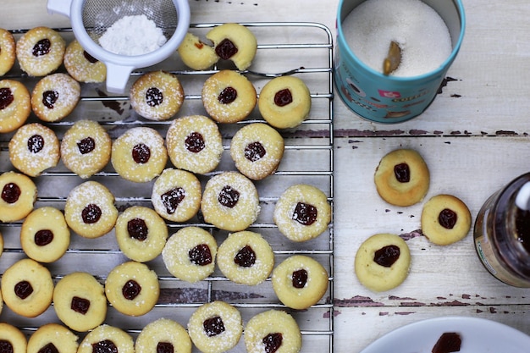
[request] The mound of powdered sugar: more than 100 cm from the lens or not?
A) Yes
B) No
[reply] B)
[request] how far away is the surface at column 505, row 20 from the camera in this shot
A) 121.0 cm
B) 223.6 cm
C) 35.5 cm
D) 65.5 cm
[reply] D)
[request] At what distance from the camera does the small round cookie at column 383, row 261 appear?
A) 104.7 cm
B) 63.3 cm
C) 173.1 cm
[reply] B)
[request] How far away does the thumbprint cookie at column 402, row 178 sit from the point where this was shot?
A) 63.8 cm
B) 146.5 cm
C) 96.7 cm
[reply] A)
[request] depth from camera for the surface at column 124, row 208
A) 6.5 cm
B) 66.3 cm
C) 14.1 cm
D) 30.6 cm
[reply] B)
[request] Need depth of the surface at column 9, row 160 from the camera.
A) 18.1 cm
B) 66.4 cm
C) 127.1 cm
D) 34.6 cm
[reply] B)
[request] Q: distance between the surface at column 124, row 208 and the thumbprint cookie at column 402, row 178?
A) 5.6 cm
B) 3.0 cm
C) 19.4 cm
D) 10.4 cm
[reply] C)
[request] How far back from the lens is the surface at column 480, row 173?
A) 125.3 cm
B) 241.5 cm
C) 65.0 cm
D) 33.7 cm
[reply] C)
